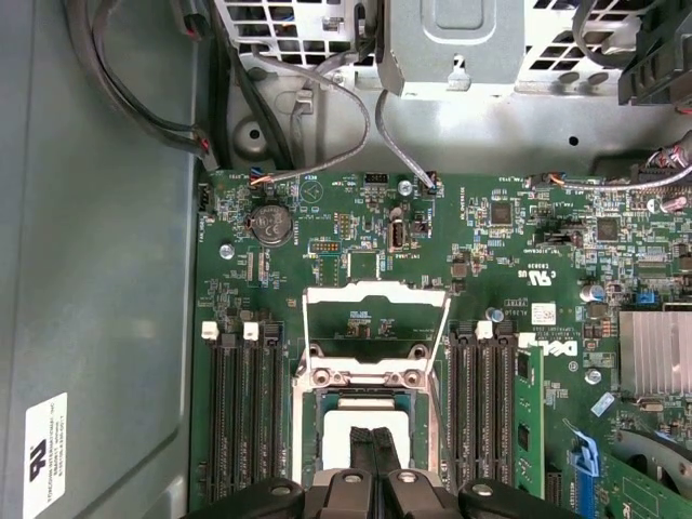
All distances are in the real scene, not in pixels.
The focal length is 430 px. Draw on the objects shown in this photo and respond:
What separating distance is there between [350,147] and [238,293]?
0.341 feet

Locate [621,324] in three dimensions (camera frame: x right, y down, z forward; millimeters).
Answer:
(145, 32, 224)

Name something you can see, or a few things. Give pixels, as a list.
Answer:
- cpu cover [376,291]

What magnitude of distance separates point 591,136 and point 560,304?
0.10 m

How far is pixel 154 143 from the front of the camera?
0.18m

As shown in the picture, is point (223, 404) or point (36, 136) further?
point (223, 404)

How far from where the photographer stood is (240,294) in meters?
0.23

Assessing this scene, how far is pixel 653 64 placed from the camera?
17.0 centimetres

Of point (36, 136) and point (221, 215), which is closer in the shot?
point (36, 136)

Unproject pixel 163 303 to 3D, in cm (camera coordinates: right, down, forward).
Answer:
(-8.4, 1.8, 19.5)

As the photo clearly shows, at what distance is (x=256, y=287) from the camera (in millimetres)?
227

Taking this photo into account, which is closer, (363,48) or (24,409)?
(24,409)

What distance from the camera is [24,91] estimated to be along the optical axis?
0.11 metres

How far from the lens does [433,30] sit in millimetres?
150

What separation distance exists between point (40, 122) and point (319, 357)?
14.8 cm

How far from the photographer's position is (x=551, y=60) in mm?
230

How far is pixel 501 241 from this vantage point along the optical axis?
0.752 ft

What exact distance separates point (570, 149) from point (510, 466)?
0.18 m
